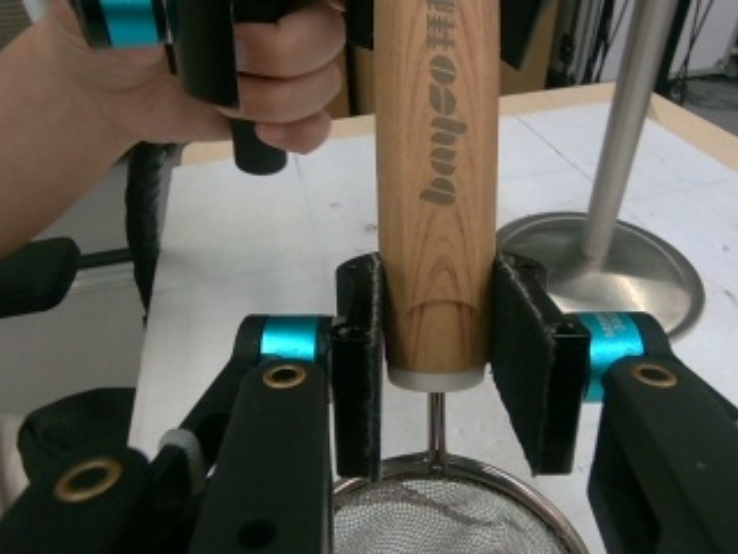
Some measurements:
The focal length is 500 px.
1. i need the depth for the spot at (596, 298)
I'd estimate 0.315 m.
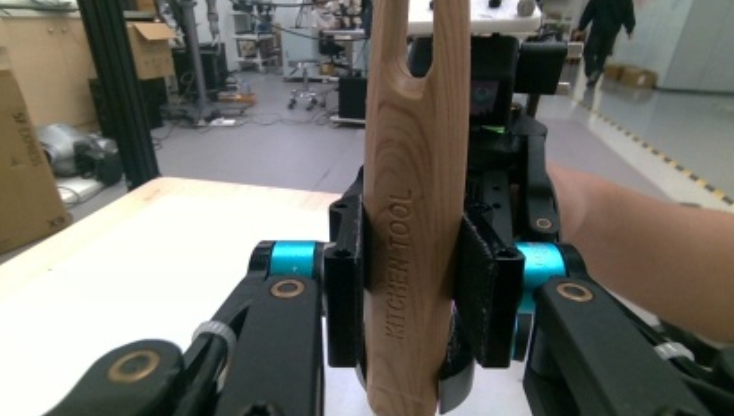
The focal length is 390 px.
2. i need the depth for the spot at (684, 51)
I'd estimate 4.085 m.
